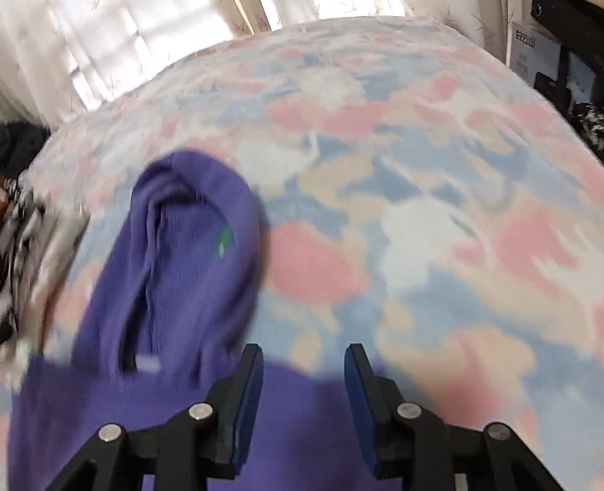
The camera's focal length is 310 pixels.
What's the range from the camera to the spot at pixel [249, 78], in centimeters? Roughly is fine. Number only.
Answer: 57
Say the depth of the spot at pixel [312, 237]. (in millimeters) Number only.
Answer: 302
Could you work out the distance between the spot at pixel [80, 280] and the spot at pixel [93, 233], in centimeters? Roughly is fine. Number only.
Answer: 8
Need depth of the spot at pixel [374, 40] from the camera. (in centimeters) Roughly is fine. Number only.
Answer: 57
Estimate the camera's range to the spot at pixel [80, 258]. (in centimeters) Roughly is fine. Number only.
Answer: 39
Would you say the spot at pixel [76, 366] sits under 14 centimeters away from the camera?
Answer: No.
